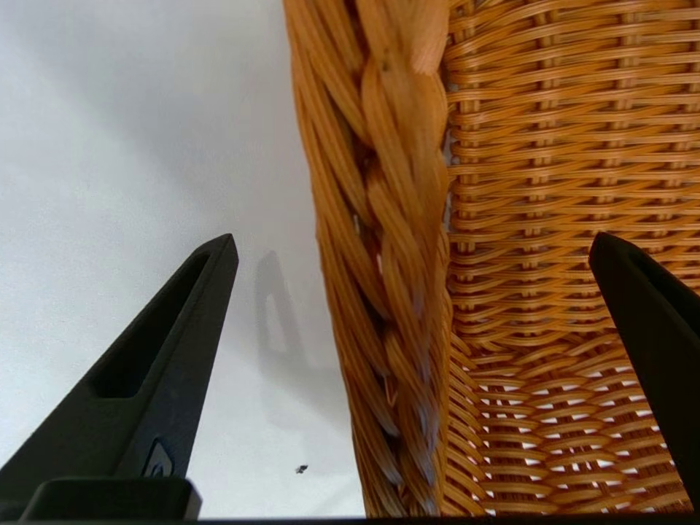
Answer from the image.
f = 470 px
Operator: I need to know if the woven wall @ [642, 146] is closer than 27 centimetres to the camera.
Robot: yes
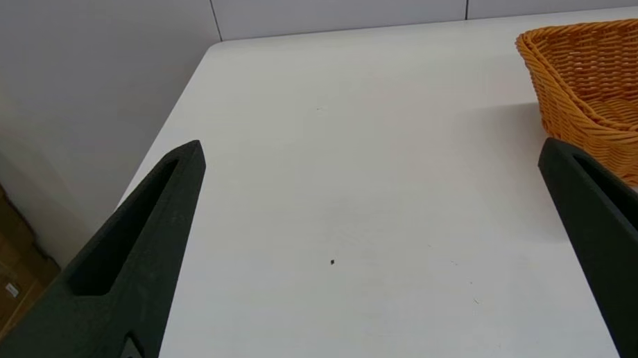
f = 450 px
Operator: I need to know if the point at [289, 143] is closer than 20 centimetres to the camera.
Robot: no
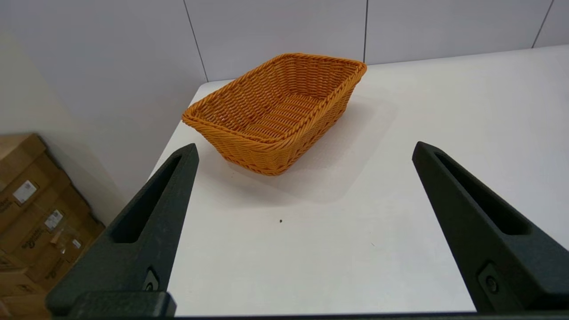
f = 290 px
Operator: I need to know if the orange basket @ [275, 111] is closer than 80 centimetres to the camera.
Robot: yes
